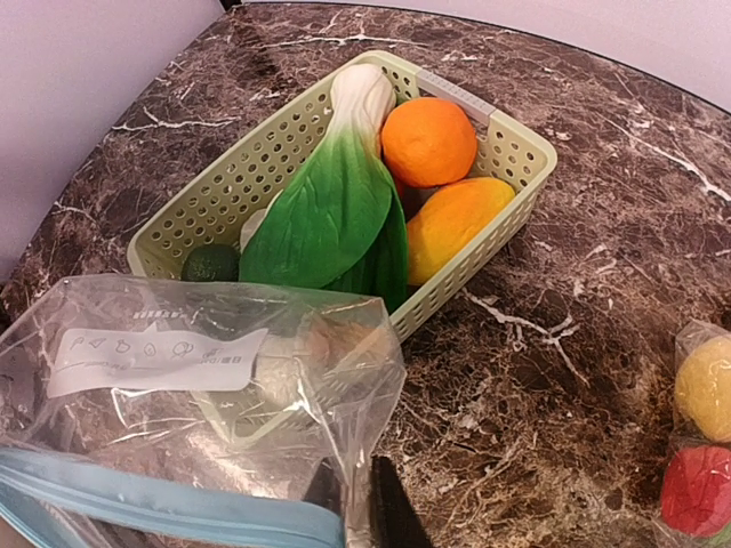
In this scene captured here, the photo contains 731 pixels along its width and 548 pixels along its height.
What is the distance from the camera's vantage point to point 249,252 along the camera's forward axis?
23.6 cm

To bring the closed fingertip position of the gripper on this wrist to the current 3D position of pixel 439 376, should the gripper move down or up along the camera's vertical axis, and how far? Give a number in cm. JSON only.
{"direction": "down", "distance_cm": 2.4}

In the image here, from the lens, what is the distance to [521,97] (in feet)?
1.21

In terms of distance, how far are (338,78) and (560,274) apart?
0.817 feet

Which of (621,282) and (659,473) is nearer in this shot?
(659,473)

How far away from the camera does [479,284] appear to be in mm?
303

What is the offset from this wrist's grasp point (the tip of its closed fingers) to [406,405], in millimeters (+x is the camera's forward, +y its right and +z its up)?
(185, 38, -45)

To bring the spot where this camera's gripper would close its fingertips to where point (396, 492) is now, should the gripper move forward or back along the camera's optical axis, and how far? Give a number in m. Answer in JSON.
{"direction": "back", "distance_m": 0.019}

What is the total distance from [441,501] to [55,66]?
30.18 inches

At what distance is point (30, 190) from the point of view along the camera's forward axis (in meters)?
0.48

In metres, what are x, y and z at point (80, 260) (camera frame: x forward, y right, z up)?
(0.434, -0.365, 0.019)

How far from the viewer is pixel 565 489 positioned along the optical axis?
0.23m

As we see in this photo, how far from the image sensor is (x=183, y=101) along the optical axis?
1.689 ft

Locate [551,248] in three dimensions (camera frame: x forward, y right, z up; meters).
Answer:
(0.299, 0.164, 0.022)

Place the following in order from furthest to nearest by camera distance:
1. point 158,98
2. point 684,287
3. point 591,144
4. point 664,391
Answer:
point 158,98, point 591,144, point 684,287, point 664,391

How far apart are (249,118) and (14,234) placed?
0.46 m

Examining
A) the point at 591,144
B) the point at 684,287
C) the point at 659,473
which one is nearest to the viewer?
the point at 659,473

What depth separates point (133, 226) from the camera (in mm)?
428

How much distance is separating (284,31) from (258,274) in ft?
1.62

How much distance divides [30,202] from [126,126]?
0.21m

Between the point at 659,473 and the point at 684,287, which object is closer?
the point at 659,473

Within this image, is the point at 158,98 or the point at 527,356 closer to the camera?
the point at 527,356

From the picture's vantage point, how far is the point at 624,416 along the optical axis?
0.23 m

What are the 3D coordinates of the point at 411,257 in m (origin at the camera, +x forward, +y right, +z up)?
(0.265, 0.039, 0.012)

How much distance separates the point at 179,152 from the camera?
461 mm

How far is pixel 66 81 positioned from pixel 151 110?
17.0cm

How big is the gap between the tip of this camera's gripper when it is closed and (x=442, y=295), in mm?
190
